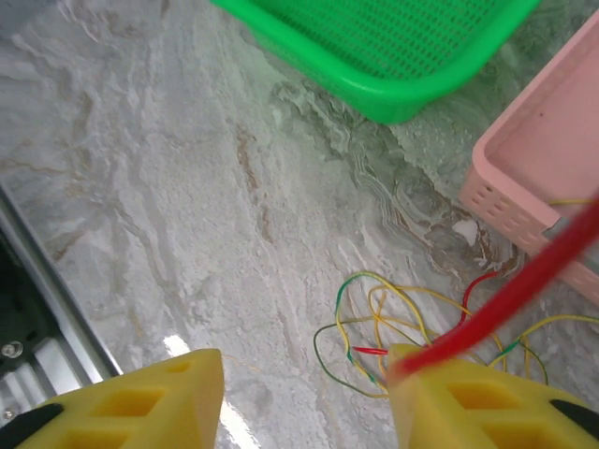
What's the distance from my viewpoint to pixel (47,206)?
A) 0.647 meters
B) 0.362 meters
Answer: B) 0.362 meters
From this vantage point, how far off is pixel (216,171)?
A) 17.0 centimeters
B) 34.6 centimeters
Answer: B) 34.6 centimeters
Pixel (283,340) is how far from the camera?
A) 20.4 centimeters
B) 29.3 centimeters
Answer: B) 29.3 centimeters
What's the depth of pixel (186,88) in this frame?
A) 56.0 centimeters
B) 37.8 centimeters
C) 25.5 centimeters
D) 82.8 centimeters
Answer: B) 37.8 centimeters
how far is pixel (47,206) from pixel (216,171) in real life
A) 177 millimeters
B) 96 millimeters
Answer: A) 177 millimeters
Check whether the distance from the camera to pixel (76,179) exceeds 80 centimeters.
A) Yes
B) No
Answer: B) No
